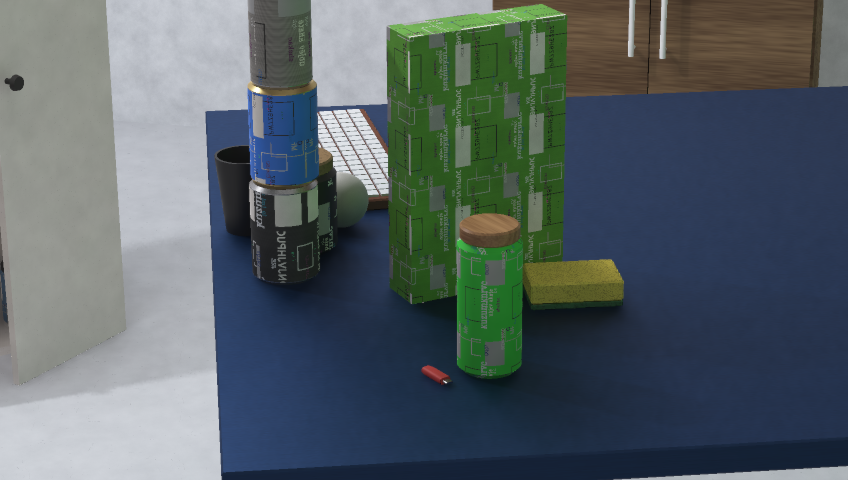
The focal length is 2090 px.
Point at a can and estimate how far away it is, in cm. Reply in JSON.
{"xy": [283, 136], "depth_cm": 220.6}
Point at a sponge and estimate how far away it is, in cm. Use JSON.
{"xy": [572, 284], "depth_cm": 219.3}
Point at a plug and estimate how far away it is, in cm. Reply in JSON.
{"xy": [436, 375], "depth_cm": 203.1}
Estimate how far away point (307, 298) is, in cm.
223.3
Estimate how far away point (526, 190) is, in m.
2.23
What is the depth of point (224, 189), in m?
2.39
